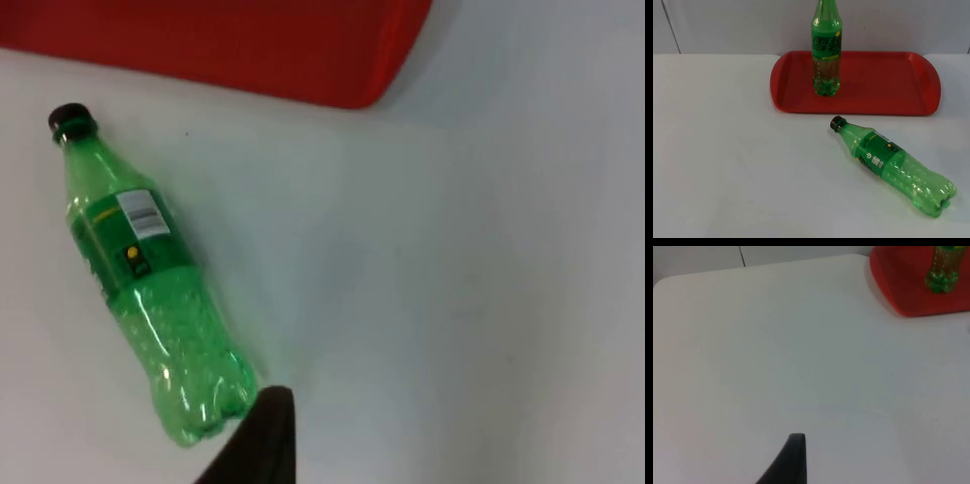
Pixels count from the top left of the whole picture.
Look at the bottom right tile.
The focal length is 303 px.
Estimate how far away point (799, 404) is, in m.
0.473
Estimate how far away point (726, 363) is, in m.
0.538
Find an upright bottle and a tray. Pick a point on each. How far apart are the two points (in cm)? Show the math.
Upright bottle: pixel (943, 268), depth ≈ 57.6 cm
Tray: pixel (910, 291), depth ≈ 63.1 cm
Difference across the image ≈ 5.2 cm
Depth difference = 63.1 - 57.6 = 5.5 cm
Distance = sqrt(difference across the image^2 + depth difference^2) = sqrt(5.2^2 + 5.5^2) = 7.6 cm
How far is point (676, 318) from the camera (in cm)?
62.9
